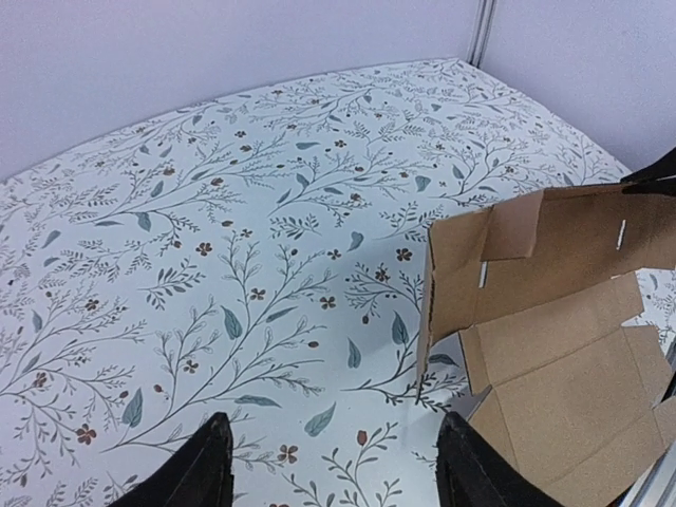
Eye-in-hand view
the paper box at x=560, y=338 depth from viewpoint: 11.0 inches
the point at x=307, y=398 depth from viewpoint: 10.0 inches
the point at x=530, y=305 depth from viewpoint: 11.2 inches
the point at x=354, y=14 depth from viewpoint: 22.7 inches
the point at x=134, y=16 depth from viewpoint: 15.4 inches
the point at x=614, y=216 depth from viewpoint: 9.7 inches
